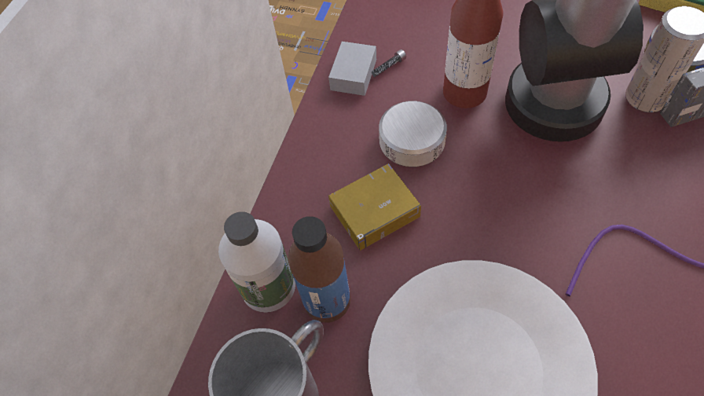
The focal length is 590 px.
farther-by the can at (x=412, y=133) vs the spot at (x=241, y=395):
0.121 metres
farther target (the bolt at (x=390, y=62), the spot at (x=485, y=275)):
the bolt at (x=390, y=62)
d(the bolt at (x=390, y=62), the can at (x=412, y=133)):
0.148 metres
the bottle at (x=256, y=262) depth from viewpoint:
0.569 metres
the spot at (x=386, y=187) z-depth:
0.702 metres
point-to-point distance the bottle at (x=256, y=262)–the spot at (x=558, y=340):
0.320 metres
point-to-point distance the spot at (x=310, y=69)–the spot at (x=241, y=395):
1.511 metres
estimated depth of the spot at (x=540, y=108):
0.740 metres
